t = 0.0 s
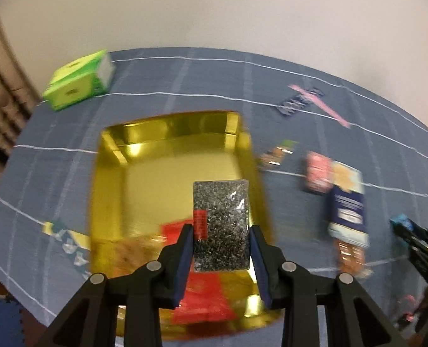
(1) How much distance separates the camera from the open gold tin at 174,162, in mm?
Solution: Approximately 245mm
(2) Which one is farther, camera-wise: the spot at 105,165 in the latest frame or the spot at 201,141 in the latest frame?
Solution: The spot at 201,141 in the latest frame
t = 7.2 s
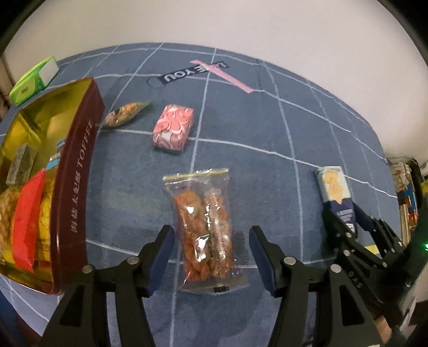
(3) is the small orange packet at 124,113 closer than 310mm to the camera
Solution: Yes
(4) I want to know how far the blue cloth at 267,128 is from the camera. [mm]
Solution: Approximately 201mm
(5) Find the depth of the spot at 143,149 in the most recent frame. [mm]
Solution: Approximately 160mm
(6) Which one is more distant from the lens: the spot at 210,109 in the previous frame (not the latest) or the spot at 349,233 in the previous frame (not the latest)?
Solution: The spot at 210,109 in the previous frame (not the latest)
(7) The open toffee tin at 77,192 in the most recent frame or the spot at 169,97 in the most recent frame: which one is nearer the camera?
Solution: The open toffee tin at 77,192 in the most recent frame
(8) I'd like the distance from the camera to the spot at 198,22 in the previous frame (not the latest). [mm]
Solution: Approximately 324mm
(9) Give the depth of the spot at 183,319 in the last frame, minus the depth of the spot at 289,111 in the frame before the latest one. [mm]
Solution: -190mm
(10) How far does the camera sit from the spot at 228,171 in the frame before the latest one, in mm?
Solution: Approximately 242mm
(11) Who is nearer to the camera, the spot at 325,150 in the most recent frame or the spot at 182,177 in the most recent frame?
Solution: The spot at 182,177 in the most recent frame
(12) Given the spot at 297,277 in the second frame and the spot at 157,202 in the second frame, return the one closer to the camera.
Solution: The spot at 297,277 in the second frame
